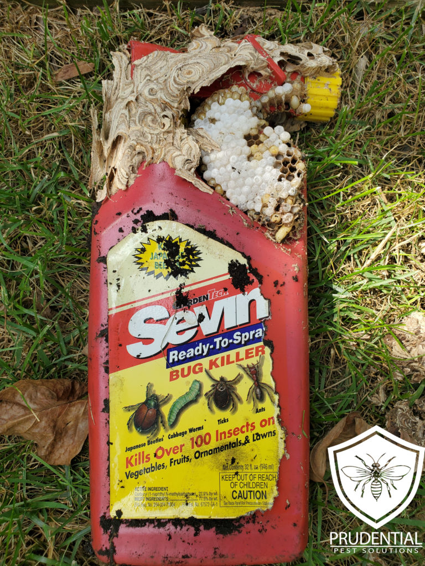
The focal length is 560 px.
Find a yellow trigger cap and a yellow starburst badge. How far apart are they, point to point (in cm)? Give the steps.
Yellow trigger cap: at (321, 97), depth ≈ 31.3 cm
Yellow starburst badge: at (167, 257), depth ≈ 29.2 cm
Difference in the image plane ≈ 12.3 cm
Depth difference = 31.3 − 29.2 = 2.1 cm
Total distance = √(difference in the image plane² + depth difference²) = √(12.3² + 2.1²) = 12.5 cm
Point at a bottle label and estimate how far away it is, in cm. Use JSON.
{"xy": [188, 378], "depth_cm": 28.8}
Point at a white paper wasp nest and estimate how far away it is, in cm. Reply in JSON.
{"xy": [212, 127], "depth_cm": 30.0}
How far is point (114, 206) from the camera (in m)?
0.296
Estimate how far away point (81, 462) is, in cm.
32.7
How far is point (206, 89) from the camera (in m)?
0.305
